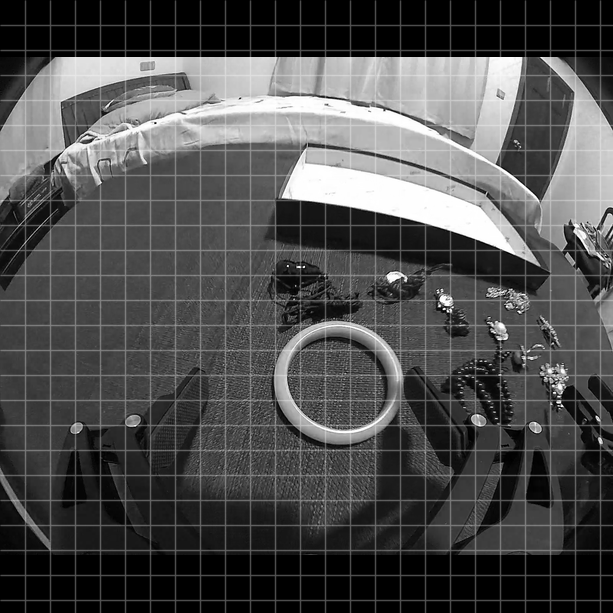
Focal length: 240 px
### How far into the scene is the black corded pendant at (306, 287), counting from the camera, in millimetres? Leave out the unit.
159

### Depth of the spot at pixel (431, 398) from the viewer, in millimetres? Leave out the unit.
80

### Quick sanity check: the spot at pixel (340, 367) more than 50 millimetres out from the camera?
Yep.

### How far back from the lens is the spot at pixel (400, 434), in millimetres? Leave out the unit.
103

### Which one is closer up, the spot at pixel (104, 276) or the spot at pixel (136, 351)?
spot at pixel (136, 351)

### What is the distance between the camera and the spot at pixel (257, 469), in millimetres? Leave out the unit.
89

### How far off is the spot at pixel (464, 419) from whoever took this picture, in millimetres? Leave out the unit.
64

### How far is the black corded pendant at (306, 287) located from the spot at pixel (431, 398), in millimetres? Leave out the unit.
106

